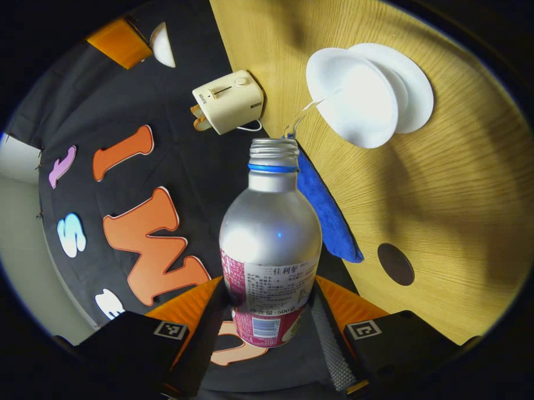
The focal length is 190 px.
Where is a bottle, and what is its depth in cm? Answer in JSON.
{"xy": [270, 235], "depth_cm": 8.6}
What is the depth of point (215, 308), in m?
0.09
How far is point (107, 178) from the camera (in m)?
0.51
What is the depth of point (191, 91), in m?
0.46
